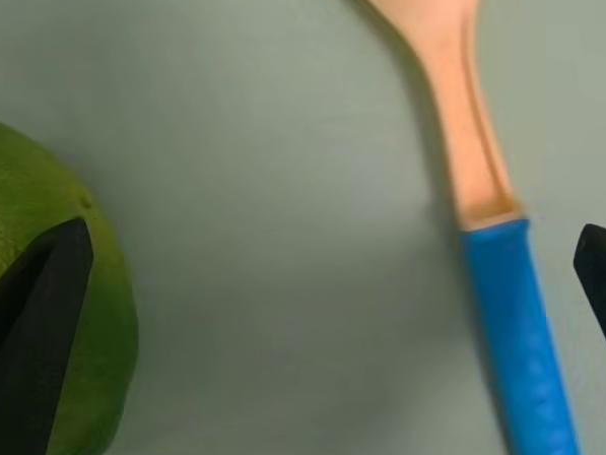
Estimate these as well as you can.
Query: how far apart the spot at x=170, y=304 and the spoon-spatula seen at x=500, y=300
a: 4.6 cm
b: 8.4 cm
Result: b
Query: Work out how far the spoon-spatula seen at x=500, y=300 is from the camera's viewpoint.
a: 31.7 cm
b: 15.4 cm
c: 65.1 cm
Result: b
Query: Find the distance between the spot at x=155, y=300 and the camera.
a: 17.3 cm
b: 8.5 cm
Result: a
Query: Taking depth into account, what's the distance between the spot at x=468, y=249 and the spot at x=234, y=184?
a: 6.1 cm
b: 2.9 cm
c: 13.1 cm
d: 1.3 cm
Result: a
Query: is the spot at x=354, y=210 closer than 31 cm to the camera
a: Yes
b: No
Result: a
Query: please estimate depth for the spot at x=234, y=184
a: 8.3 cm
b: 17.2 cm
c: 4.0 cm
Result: b
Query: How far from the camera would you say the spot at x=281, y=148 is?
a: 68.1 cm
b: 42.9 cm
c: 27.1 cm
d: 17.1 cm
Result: d
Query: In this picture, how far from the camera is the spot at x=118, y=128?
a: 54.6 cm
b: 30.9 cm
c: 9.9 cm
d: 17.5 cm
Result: d
